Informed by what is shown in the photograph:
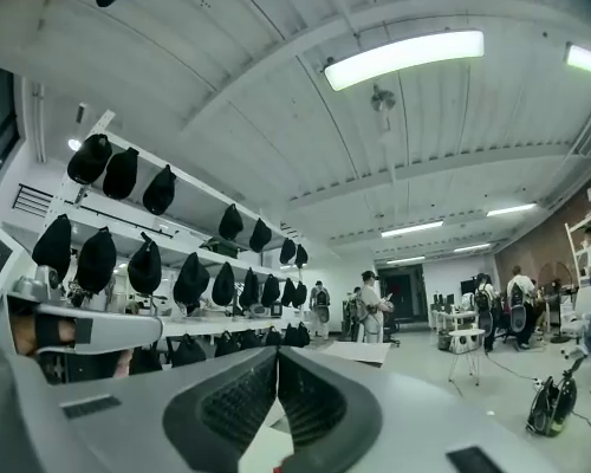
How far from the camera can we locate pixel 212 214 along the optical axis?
133.1cm

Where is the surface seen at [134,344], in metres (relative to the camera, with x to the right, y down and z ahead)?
(-0.130, 0.084, 0.093)

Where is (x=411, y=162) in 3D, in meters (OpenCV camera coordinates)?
(1.577, -1.028, 2.173)

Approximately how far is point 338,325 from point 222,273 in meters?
4.36

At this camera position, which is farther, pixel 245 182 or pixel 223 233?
pixel 245 182

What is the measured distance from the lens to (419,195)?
9.298 feet

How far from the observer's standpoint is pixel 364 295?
245.6cm

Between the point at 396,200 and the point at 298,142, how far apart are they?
1.92 m

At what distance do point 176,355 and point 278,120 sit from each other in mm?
2083

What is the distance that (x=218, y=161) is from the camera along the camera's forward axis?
210.9 cm

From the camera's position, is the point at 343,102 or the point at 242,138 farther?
the point at 242,138

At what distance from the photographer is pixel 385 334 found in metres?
4.09

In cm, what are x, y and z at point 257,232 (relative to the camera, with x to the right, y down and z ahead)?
(-29.0, -3.4, 133.3)

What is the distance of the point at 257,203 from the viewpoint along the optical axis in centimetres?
292.6

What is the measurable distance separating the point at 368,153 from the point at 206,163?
2.05 meters

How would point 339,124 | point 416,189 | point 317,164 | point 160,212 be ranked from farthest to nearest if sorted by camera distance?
point 416,189
point 317,164
point 339,124
point 160,212

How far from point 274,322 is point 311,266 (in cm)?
377.7

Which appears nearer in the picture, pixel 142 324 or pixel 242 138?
pixel 142 324

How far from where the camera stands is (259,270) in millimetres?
1291

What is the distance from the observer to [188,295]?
735 mm

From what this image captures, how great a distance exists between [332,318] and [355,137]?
4241 mm

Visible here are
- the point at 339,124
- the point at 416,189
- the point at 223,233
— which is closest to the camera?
the point at 223,233

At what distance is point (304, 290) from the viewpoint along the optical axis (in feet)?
5.61
